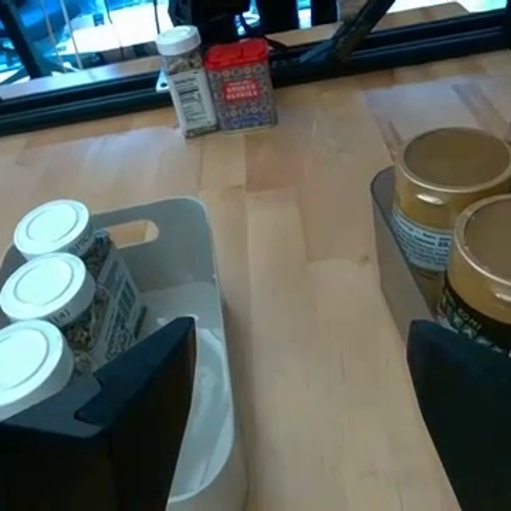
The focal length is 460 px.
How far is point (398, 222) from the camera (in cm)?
25.8
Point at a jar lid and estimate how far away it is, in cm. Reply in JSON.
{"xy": [19, 369], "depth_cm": 19.7}
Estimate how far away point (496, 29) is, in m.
0.553
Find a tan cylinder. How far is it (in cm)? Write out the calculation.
Pixel: (457, 162)
Edge pixels: (403, 250), (481, 131)
Span in pixels = √((481 - 403)² + (250 - 131)²) = 142 px
Real span ≈ 7.5 cm
Distance from the camera = focal length × real span / span in pixels = 460 × 7.5 / 142 = 24.3 cm
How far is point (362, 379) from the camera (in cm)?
28.8
